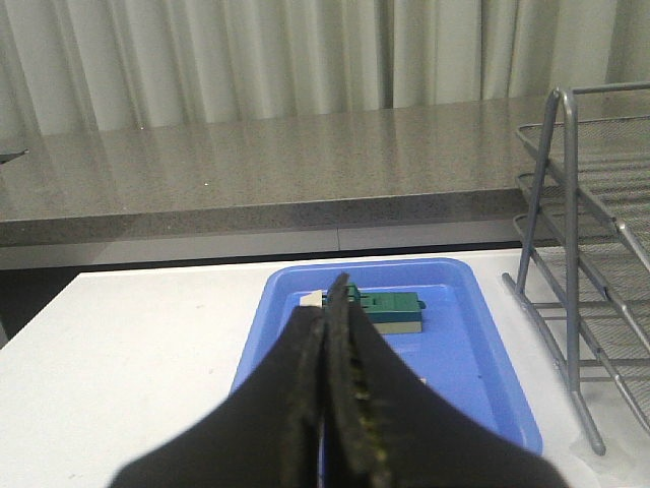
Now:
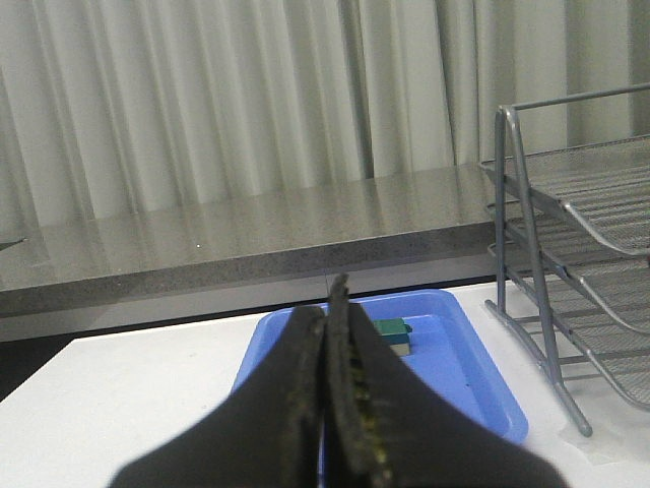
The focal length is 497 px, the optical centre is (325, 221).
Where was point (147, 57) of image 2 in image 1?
out of view
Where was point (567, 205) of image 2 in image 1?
[621, 226]
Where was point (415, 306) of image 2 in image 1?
[430, 274]
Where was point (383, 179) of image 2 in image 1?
[403, 112]
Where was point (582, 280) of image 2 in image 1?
[625, 309]
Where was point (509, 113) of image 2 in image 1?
[566, 97]
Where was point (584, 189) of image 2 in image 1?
[631, 178]
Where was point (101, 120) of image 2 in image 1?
[102, 24]
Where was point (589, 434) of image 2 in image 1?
[602, 453]
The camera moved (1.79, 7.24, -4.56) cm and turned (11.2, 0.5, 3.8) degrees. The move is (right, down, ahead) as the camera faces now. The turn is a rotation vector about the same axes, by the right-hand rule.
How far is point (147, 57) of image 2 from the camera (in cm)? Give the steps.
Match in image 1: out of view, so can't triangulate
Depth ~ 129.9 cm
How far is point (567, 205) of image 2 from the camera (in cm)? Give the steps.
Match in image 1: (621, 226)
Lens distortion: small
Without the rotation = (621, 226) rotated by (-11.2, -0.5, -3.8) degrees = (623, 304)
Disparity in y = 304 - 205 = 99 px
Pixels from centre = 304 - 221 = 83 px
Depth = (focal length * move down - pixels from centre * move ahead) / disparity = (497 * 7.24 - 83 * (-4.56)) / 99 = (3598.28 - (-378.48)) / 99 = 3976.76 / 99 = 40.2 cm
